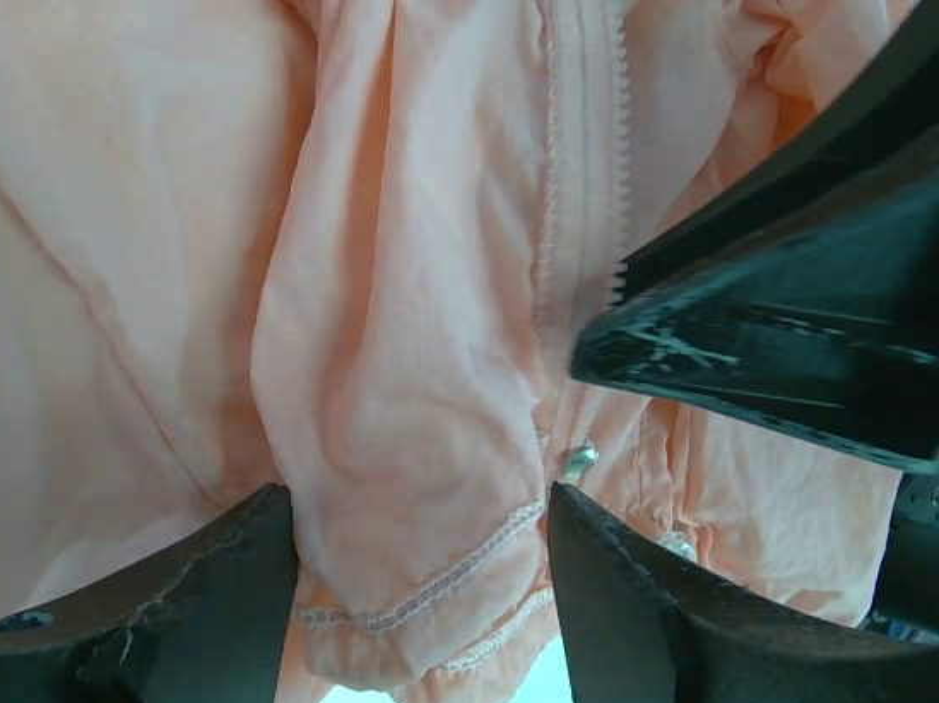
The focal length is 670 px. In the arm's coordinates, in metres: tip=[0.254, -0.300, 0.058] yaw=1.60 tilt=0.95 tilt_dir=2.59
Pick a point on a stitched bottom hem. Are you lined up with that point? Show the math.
Stitched bottom hem: at (425, 594)
Going straight down, the gripper lands at: (421, 498)
Gap right in the picture ~ 0.000 m
Gap up in the picture ~ -0.022 m
Picture right, in the arm's axes = (cos(yaw), sin(yaw)) = (cos(1.60), sin(1.60)) = (-0.029, 1.000)
Picture up, in the arm's axes = (-sin(yaw), cos(yaw)) = (-1.000, -0.029)
Move = gap right * picture right + gap up * picture up = 0.000 * (-0.029, 1.000) + (-0.022) * (-1.000, -0.029) = (0.022, 0.001) m
Goal = tip + move = (0.254, -0.300) + (0.022, 0.001) = (0.276, -0.299) m
Length of the move = sqrt(0.022**2 + 0.001**2) = 0.022 m
Lined up (within 0.02 m)? 0.022 >= 0.02, so no
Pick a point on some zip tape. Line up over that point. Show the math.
Zip tape: at (584, 171)
Going straight down, the gripper lands at: (421, 498)
Gap right in the picture ~ 0.035 m
Gap up in the picture ~ 0.073 m
Picture right, in the arm's axes = (cos(yaw), sin(yaw)) = (cos(1.60), sin(1.60)) = (-0.029, 1.000)
Picture up, in the arm's axes = (-sin(yaw), cos(yaw)) = (-1.000, -0.029)
Move = gap right * picture right + gap up * picture up = 0.035 * (-0.029, 1.000) + 0.073 * (-1.000, -0.029) = (-0.074, 0.033) m
Goal = tip + move = (0.254, -0.300) + (-0.074, 0.033) = (0.180, -0.267) m
Length of the move = sqrt((-0.074)**2 + 0.033**2) = 0.081 m
Lined up before moving (within 0.02 m)? 0.081 >= 0.02, so no
